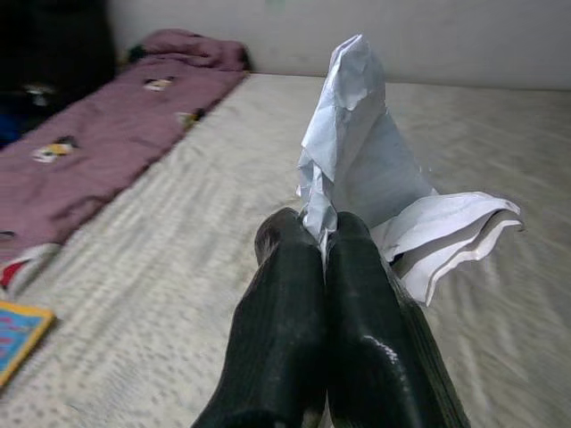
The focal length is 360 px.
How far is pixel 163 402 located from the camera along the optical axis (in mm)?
439

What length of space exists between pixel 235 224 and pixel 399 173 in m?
0.579

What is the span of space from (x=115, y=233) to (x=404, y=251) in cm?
67.6

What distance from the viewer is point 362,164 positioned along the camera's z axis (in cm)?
12.5

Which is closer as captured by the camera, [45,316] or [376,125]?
[376,125]

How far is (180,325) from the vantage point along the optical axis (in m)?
0.522

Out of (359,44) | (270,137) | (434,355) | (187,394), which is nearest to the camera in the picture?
(434,355)

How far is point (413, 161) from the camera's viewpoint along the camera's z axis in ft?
0.442

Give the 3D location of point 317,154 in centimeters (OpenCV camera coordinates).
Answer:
(0.8, -1.5, 9.1)

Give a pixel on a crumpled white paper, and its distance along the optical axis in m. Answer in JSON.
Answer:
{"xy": [375, 192], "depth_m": 0.131}

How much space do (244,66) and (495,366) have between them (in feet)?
3.982

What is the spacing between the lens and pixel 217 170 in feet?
2.776

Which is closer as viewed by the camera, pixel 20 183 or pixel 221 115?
pixel 20 183

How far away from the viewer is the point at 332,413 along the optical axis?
67mm

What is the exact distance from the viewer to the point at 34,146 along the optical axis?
3.053 ft

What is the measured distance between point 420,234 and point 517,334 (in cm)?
50.9

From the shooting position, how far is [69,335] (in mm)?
515

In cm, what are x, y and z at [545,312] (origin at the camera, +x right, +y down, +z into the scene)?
(38.5, 14.6, 53.0)
